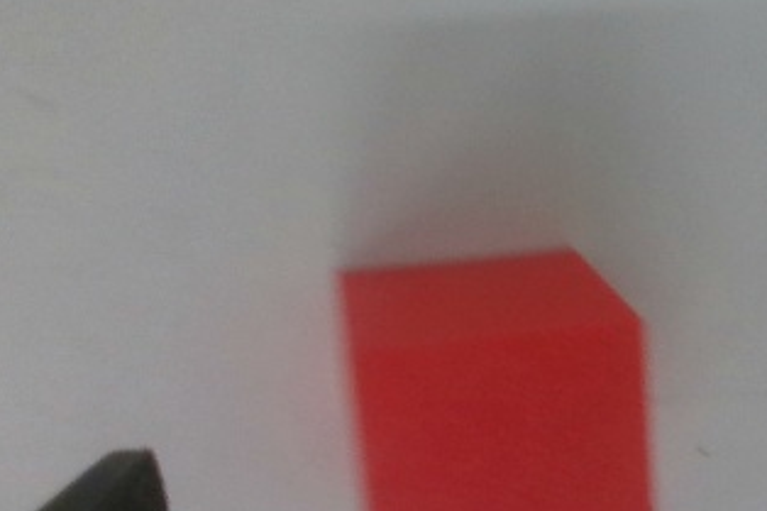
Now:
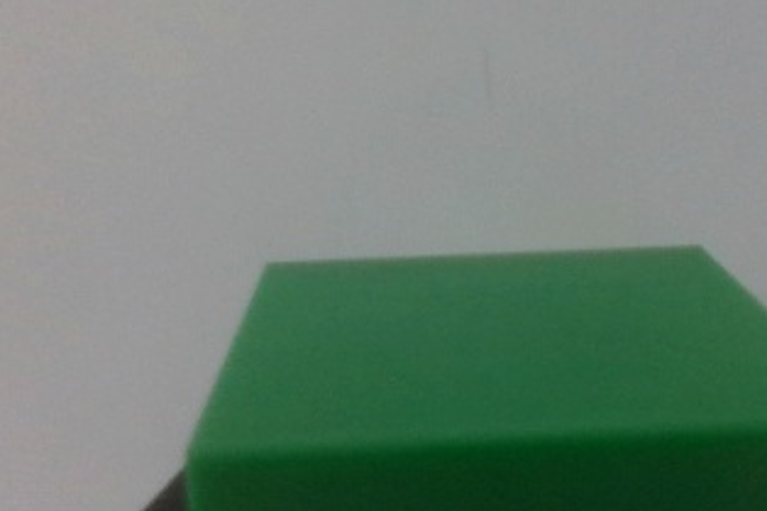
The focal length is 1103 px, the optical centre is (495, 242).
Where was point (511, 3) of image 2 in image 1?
out of view
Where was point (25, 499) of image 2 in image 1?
out of view
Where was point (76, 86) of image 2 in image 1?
out of view
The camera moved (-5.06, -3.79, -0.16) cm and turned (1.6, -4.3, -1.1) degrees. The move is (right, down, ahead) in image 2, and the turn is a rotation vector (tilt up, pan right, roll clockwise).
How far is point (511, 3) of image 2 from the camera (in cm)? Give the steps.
In image 1: out of view, so can't triangulate
Depth ≈ 19.5 cm
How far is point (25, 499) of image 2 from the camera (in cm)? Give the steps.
In image 1: out of view, so can't triangulate
Depth ≈ 20.5 cm
